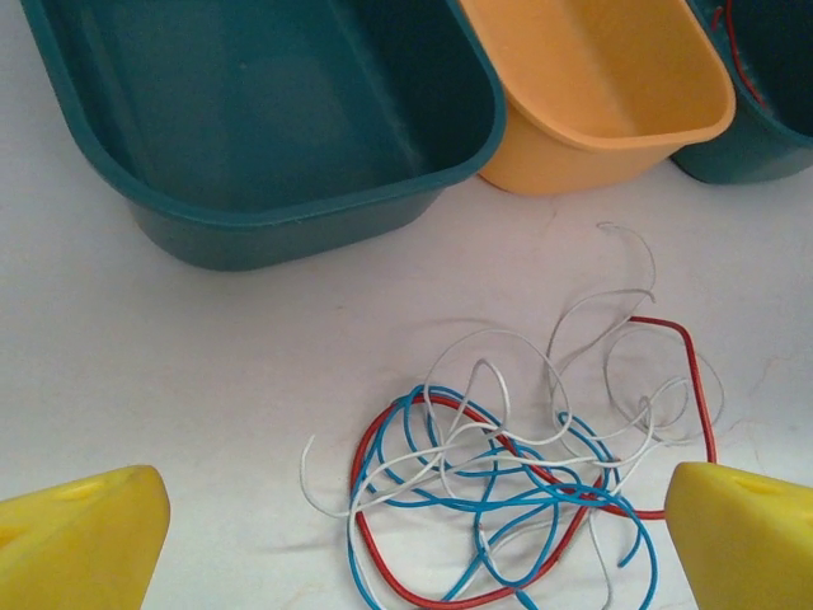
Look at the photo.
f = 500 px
What is the projected distance from the fingertips to the orange bin seen at (614,83) along the approach direction?
301 mm forward.

How far should you strafe to line up with the orange bin seen at (614,83)?
Something like 137 mm right.

What is the vertical displacement of the dark teal bin seen at (269,132) from the gripper axis in the end effector's frame?
Roughly 42 mm up.

Compute the lateral displacement of the dark teal bin seen at (269,132) from the center of the fingertips.
Something like 70 mm left.

